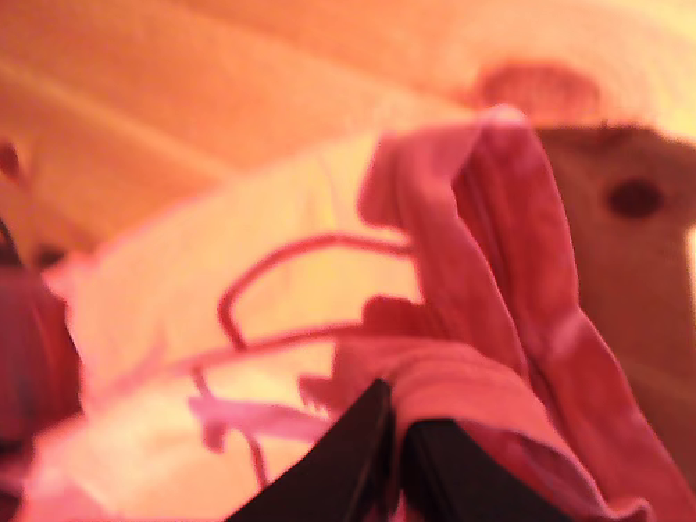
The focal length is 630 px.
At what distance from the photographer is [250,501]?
0.279 ft

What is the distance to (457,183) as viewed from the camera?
0.184 m

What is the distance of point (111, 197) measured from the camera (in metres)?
0.249

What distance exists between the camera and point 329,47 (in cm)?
21.2

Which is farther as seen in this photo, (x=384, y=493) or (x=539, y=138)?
(x=539, y=138)

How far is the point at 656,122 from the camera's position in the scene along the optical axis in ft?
0.556

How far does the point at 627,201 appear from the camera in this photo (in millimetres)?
172

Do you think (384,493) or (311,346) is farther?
(311,346)

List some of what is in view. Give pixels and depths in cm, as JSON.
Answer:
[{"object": "fabric", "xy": [486, 250], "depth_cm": 18.1}]

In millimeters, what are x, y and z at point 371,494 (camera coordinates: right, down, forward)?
(4, 36, 97)

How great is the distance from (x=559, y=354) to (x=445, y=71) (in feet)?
0.303

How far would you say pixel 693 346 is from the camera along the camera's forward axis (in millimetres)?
164

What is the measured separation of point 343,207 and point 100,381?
0.391 feet

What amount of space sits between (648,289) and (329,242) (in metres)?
0.099

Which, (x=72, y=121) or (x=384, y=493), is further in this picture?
(x=72, y=121)

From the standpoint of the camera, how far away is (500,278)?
0.179 m

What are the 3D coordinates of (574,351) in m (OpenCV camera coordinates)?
(0.062, 0.025, 0.171)

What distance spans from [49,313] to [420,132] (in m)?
0.165
